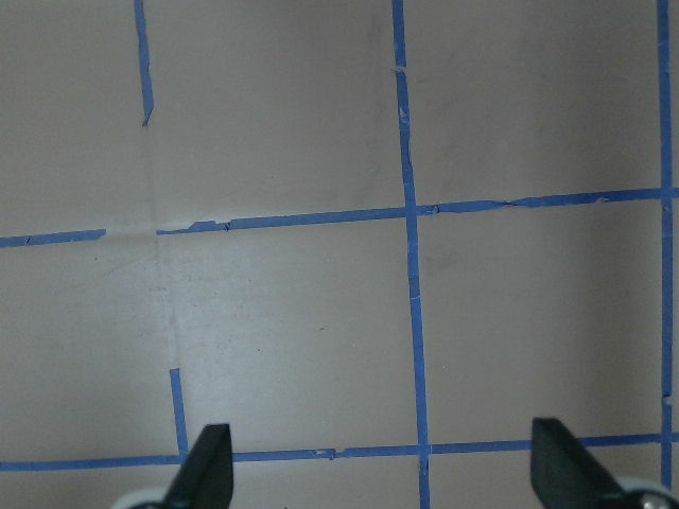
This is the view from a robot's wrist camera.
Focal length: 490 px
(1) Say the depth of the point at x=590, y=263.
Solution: 47.2 centimetres
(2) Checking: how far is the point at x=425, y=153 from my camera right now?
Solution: 47.0 centimetres
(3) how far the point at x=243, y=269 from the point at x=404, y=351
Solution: 18.0 centimetres
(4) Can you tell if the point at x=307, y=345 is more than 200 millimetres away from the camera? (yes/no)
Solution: yes
